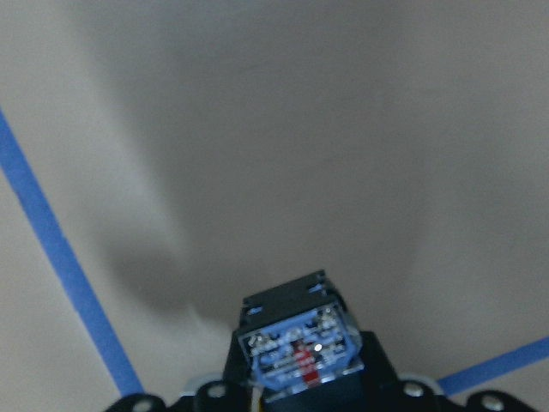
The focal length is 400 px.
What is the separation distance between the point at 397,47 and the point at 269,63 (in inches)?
1.94

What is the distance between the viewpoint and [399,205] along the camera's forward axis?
163 mm

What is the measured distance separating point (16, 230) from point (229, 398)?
112mm

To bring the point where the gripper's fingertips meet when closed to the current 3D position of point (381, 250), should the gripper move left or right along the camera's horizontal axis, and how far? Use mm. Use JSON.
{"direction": "right", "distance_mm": 31}

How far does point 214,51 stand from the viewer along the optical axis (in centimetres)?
14.9

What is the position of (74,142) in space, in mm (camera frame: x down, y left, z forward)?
(-24, 79, 153)

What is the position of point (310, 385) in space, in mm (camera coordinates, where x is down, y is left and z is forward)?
(53, -9, 117)

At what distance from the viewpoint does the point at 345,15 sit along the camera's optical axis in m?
0.149

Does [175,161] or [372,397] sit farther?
[175,161]

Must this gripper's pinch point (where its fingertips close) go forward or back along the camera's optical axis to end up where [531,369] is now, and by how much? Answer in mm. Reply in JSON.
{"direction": "forward", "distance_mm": 19}

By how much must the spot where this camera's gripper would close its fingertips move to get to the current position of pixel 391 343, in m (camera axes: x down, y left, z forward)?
(0.002, -0.038, 0.014)

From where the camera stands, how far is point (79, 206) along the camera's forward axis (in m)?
0.157

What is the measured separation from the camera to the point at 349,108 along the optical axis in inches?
6.10

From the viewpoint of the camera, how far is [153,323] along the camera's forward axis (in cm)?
16.8

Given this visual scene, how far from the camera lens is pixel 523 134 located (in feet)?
0.526

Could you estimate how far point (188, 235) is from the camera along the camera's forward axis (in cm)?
16.1

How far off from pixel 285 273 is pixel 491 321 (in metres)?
0.095

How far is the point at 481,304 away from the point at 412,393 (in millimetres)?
82

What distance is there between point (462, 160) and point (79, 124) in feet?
0.498

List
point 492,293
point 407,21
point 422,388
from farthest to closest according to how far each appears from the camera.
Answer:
point 492,293
point 407,21
point 422,388

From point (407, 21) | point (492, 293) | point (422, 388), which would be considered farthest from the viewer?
point (492, 293)

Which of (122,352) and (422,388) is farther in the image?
(122,352)

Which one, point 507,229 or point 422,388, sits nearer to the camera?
point 422,388

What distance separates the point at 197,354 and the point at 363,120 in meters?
0.120

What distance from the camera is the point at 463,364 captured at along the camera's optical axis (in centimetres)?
17.8

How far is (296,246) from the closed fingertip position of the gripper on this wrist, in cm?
4.2

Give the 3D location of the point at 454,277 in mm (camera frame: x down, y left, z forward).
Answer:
(31, -75, 170)
